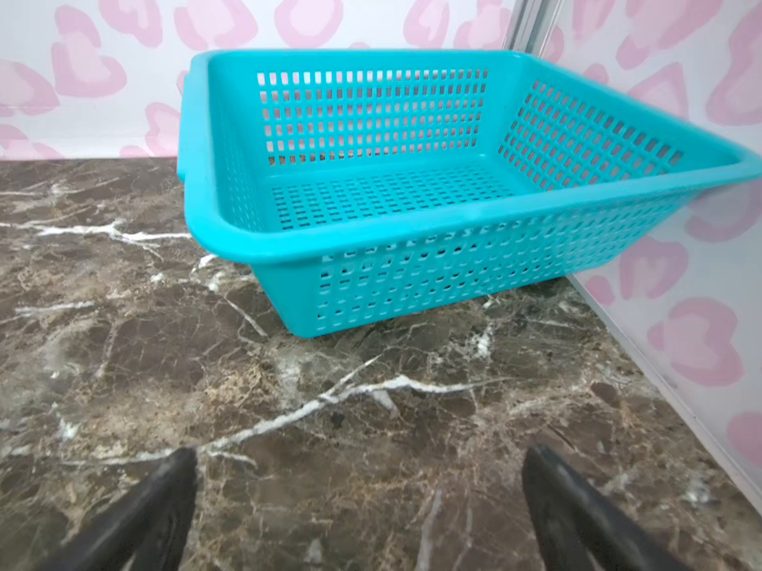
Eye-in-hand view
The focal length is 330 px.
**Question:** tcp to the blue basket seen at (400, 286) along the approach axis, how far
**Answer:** around 11.1 centimetres

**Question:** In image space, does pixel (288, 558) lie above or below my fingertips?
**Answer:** below

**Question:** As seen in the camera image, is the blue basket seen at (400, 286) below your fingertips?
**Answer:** no

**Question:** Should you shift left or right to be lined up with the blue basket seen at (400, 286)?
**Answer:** right

